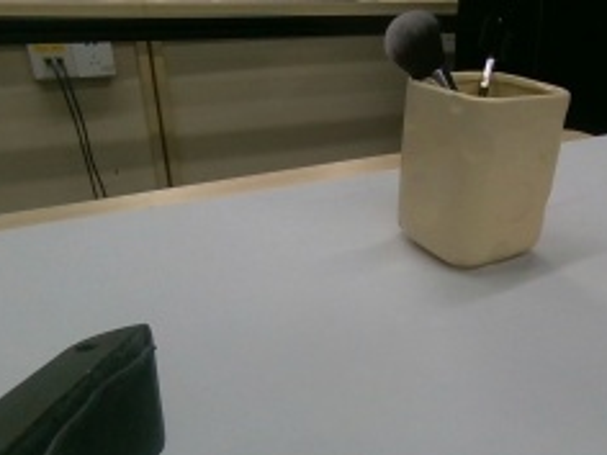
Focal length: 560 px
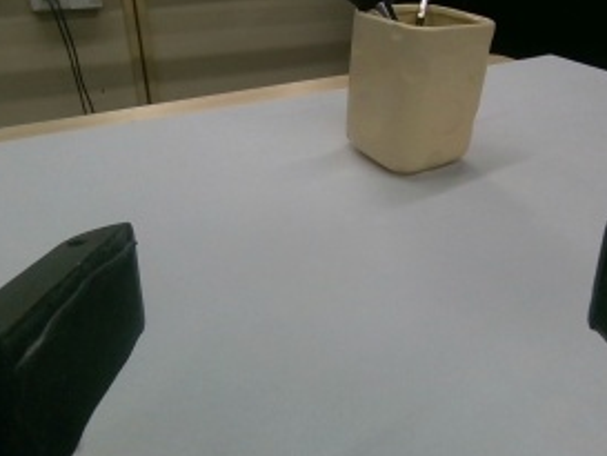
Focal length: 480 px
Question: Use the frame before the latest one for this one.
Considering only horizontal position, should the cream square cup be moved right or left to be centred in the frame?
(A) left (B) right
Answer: (A) left

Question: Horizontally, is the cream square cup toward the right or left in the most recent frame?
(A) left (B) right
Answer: (B) right

